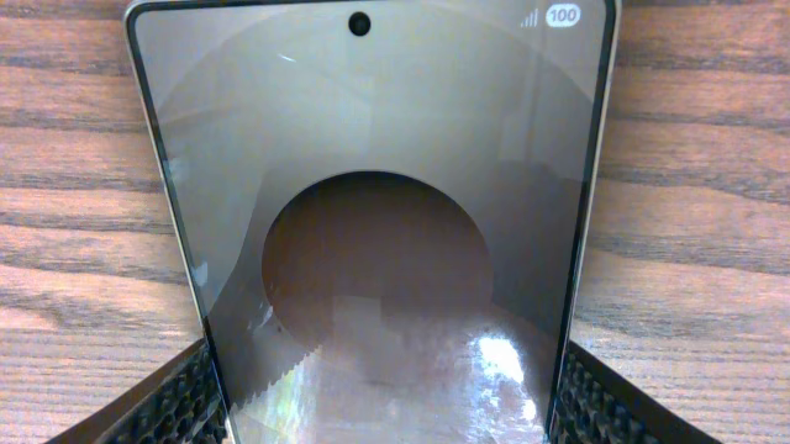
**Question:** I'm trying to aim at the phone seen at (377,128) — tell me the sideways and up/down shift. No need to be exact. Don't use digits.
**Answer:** Left zero centimetres / up six centimetres

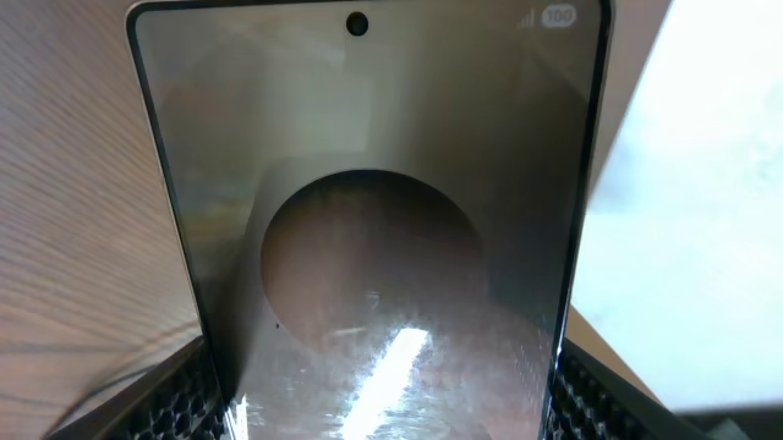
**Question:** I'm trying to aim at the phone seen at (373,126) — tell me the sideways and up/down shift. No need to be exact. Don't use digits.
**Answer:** Left zero centimetres / up six centimetres

